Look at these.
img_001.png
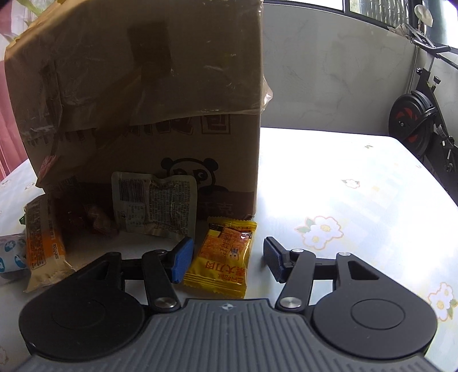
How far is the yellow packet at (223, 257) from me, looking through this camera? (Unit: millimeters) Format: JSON {"value_mm": 150}
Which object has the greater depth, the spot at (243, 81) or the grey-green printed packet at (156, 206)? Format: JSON {"value": "grey-green printed packet at (156, 206)"}
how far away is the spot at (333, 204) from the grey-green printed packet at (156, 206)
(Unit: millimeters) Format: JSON {"value_mm": 174}
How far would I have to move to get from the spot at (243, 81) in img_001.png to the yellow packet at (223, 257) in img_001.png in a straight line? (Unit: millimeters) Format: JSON {"value_mm": 121}
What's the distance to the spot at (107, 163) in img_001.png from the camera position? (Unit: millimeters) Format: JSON {"value_mm": 168}
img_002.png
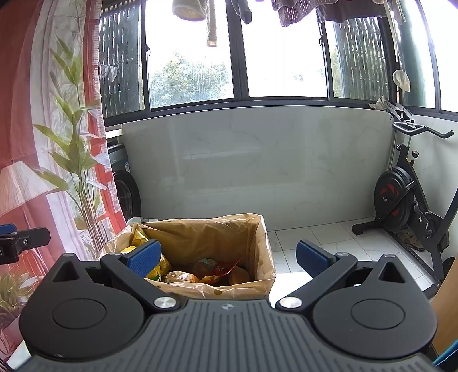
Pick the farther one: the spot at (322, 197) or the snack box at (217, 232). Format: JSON {"value": "spot at (322, 197)"}
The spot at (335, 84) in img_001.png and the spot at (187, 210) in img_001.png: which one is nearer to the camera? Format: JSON {"value": "spot at (187, 210) in img_001.png"}
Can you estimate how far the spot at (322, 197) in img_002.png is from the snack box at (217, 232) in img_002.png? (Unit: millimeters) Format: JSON {"value_mm": 1406}
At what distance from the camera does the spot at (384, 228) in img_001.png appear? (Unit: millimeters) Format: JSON {"value_mm": 170}
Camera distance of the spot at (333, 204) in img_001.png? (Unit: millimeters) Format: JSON {"value_mm": 205}
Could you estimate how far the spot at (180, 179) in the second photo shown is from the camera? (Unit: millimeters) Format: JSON {"value_mm": 1559}
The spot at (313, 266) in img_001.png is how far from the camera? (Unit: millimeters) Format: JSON {"value_mm": 80}
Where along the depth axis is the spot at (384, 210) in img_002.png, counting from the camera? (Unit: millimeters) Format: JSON {"value_mm": 1344}
